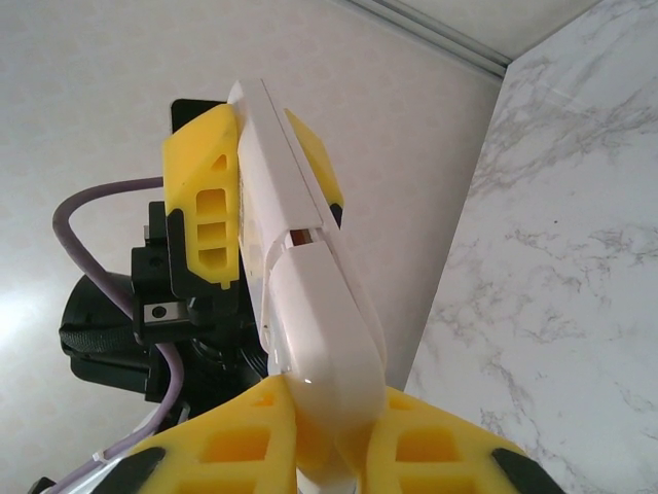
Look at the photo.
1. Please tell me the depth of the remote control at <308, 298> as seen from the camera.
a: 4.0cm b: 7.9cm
b
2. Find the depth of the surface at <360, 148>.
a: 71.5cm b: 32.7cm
a
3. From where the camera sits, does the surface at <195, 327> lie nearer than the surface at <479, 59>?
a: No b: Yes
b
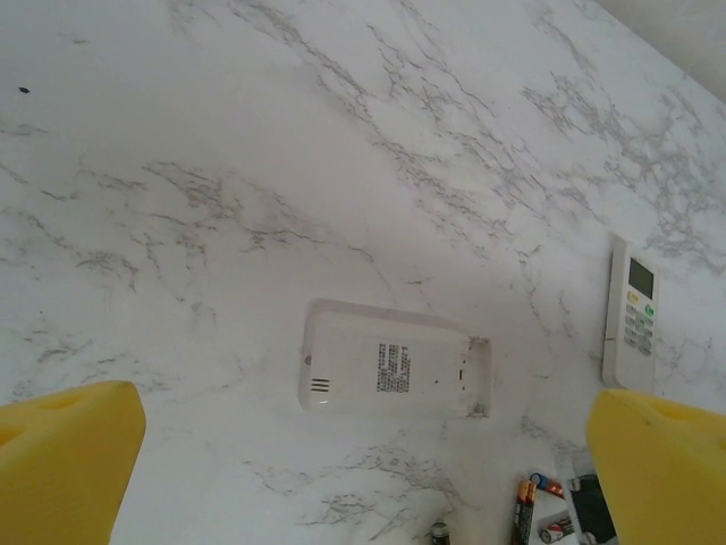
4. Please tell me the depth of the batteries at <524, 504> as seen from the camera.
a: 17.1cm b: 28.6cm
b
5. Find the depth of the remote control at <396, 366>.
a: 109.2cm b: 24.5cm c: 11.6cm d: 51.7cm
b
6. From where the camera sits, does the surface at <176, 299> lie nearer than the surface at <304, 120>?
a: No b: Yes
b
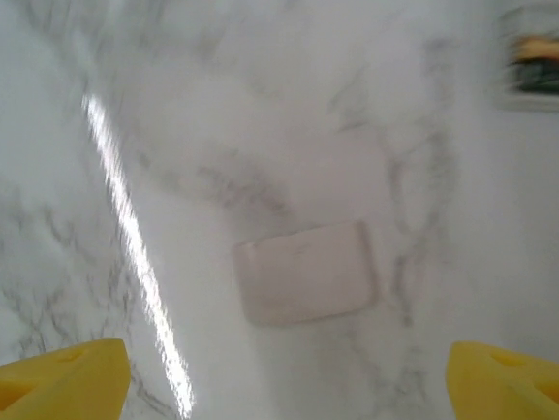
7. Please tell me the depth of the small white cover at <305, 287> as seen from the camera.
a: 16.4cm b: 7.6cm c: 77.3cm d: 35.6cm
a
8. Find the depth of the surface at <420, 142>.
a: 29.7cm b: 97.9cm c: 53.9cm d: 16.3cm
d
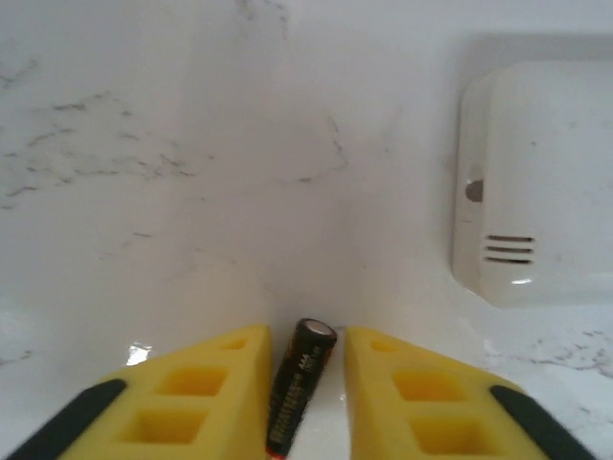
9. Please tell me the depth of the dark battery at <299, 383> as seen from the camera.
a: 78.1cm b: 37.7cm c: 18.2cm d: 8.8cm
d
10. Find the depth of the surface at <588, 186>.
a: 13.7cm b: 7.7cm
b
